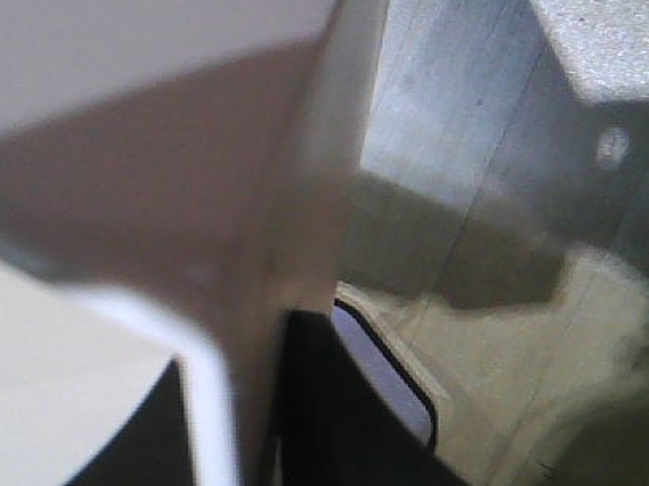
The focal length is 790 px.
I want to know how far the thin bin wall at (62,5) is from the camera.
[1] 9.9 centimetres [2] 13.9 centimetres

[1]

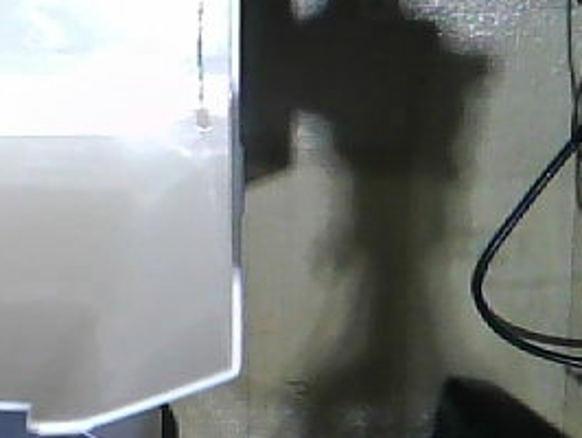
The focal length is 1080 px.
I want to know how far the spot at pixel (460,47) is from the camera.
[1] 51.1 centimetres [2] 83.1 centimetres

[2]

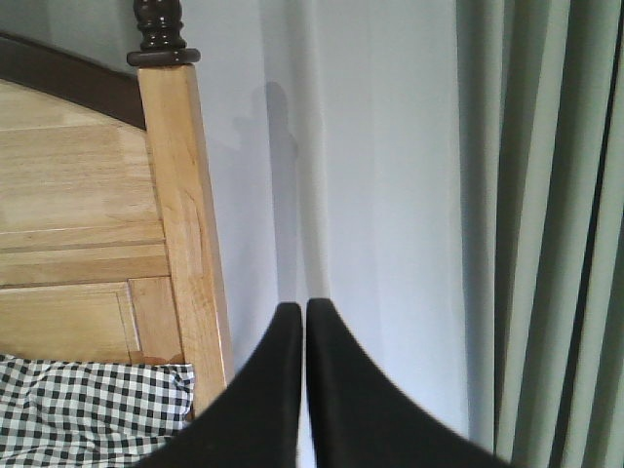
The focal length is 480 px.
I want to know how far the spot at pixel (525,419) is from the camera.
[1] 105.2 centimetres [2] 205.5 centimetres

[1]

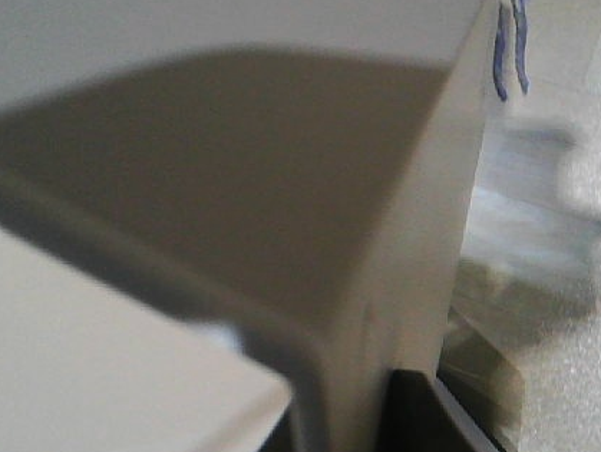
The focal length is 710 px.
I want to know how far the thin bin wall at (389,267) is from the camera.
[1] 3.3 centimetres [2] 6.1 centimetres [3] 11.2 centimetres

[3]

